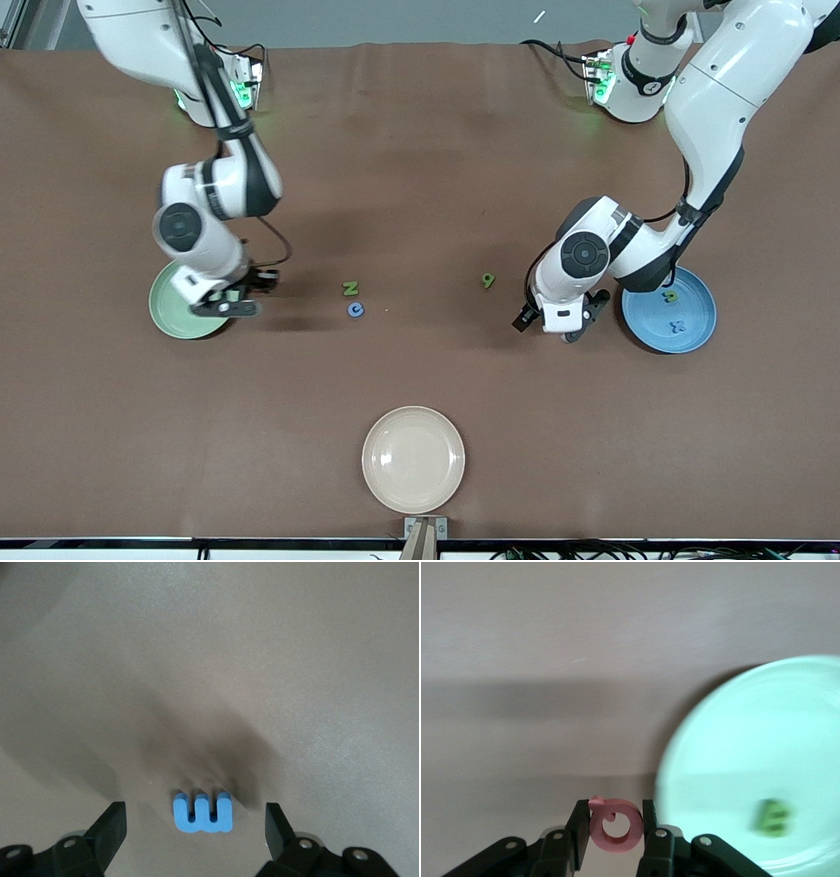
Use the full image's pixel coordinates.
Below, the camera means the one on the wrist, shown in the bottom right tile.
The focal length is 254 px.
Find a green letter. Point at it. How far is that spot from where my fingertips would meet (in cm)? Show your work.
Where the fingertips would meet: at (615, 812), depth ≈ 16.4 cm
Green letter: at (773, 817), depth ≈ 20.8 cm
Ahead = object depth - fingertip depth = 20.8 - 16.4 = 4.4 cm
Right of the fingertips ≈ 12.8 cm
Down from the fingertips ≈ 2.0 cm
Straight-line distance = √(ahead² + right² + down²) = √(4.4² + 12.8² + 2.0²) = 13.7 cm
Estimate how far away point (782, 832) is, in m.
0.210
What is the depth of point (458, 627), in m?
0.181
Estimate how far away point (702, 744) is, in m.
0.196
